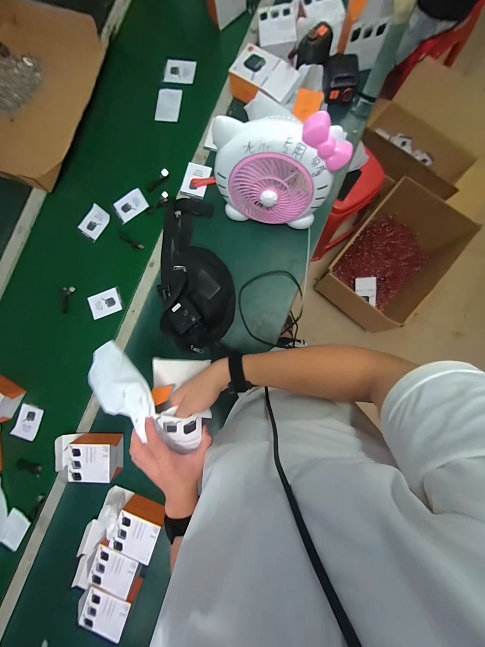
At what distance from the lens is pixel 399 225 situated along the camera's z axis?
130.6 centimetres

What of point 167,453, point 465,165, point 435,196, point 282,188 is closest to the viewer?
point 167,453

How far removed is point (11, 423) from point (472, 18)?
2390mm

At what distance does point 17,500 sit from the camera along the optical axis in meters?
0.687

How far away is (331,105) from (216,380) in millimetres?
875

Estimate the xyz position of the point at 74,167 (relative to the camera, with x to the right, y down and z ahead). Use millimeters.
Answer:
(-530, -490, 714)

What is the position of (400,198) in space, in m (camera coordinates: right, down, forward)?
(0.882, -0.698, 1.264)

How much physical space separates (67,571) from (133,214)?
1.101m

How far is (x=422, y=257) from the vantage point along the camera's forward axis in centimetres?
127.5

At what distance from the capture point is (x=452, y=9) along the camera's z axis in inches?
36.77

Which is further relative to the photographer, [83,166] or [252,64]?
[83,166]

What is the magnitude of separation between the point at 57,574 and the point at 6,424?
476 millimetres

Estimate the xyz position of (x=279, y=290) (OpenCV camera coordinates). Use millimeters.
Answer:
(104, -93, 642)

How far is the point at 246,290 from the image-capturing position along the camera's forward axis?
2.134 ft

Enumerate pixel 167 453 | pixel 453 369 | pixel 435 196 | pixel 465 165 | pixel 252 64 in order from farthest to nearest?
pixel 465 165
pixel 435 196
pixel 252 64
pixel 167 453
pixel 453 369

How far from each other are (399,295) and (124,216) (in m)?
1.517

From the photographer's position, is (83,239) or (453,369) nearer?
(453,369)

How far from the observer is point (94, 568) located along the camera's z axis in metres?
0.576

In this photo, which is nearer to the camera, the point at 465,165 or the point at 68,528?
the point at 68,528

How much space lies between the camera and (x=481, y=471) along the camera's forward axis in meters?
0.115

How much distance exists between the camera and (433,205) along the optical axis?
1.144 meters

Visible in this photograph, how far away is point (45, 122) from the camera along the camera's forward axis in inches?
29.27

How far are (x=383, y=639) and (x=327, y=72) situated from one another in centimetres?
101.0
